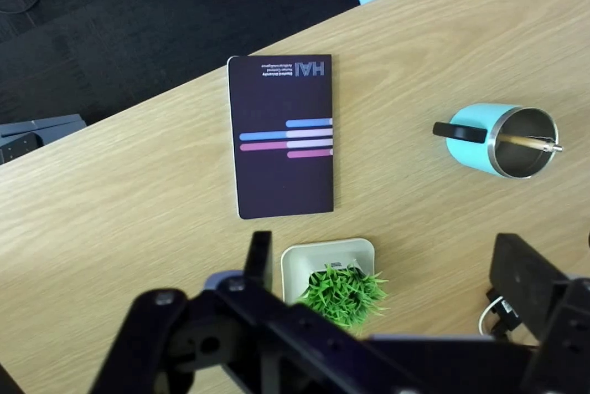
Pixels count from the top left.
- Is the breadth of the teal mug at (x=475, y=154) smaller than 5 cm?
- no
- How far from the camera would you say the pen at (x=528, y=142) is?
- ~50.5 cm
